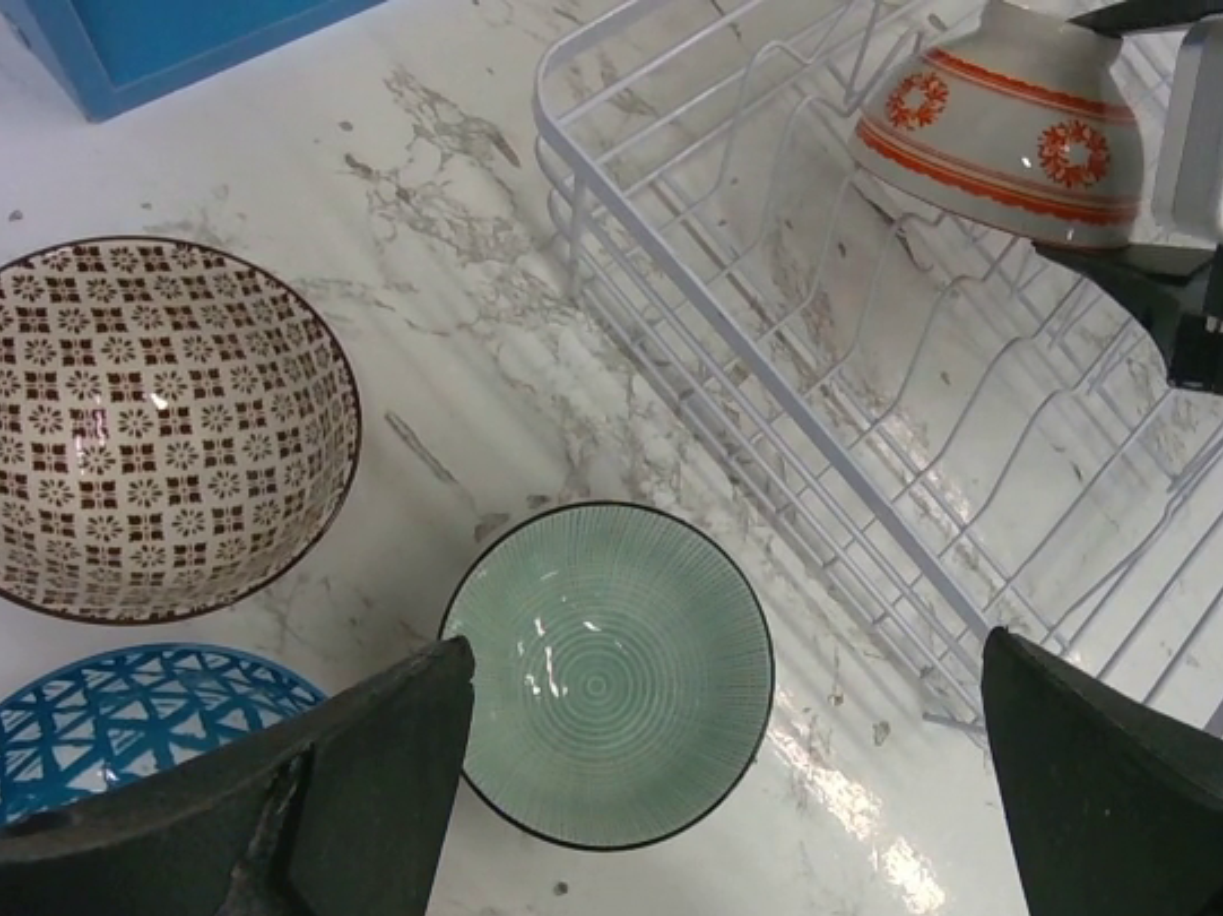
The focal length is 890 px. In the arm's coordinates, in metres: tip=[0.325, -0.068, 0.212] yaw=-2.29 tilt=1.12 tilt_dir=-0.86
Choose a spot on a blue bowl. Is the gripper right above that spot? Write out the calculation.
Blue bowl: at (111, 713)
Where the gripper would land: (580, 706)
Offset right in the picture ≈ -0.144 m
Offset up in the picture ≈ -0.005 m
Picture right, in the arm's axes = (cos(yaw), sin(yaw)) = (cos(-2.29), sin(-2.29)) = (-0.659, -0.752)
Picture up, in the arm's axes = (-sin(yaw), cos(yaw)) = (0.752, -0.659)
Move = offset right · picture right + offset up · picture up = -0.144 · (-0.659, -0.752) + (-0.005) · (0.752, -0.659) = (0.091, 0.112) m
New position = tip + move = (0.325, -0.068) + (0.091, 0.112) = (0.416, 0.044) m
Distance to move = √(0.091² + 0.112²) = 0.144 m
Lined up (within 0.02 m)? 0.144 ≥ 0.02, so no
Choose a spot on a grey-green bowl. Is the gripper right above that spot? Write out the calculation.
Grey-green bowl: at (604, 675)
Where the gripper would land: (580, 706)
Offset right in the picture ≈ 0.009 m
Offset up in the picture ≈ 0.011 m
Picture right, in the arm's axes = (cos(yaw), sin(yaw)) = (cos(-2.29), sin(-2.29)) = (-0.659, -0.752)
Picture up, in the arm's axes = (-sin(yaw), cos(yaw)) = (0.752, -0.659)
Move = offset right · picture right + offset up · picture up = 0.009 · (-0.659, -0.752) + 0.011 · (0.752, -0.659) = (0.002, -0.014) m
New position = tip + move = (0.325, -0.068) + (0.002, -0.014) = (0.327, -0.082) m
Distance to move = √(0.002² + (-0.014)²) = 0.014 m
Lined up (within 0.02 m)? 0.014 < 0.02, so yes
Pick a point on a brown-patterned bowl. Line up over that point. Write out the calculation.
Brown-patterned bowl: at (159, 426)
Where the gripper would land: (580, 706)
Offset right in the picture ≈ -0.148 m
Offset up in the picture ≈ 0.091 m
Picture right, in the arm's axes = (cos(yaw), sin(yaw)) = (cos(-2.29), sin(-2.29)) = (-0.659, -0.752)
Picture up, in the arm's axes = (-sin(yaw), cos(yaw)) = (0.752, -0.659)
Move = offset right · picture right + offset up · picture up = -0.148 · (-0.659, -0.752) + 0.091 · (0.752, -0.659) = (0.166, 0.051) m
New position = tip + move = (0.325, -0.068) + (0.166, 0.051) = (0.491, -0.017) m
Distance to move = √(0.166² + 0.051²) = 0.174 m
Lined up already (within 0.02 m)? 0.174 ≥ 0.02, so no
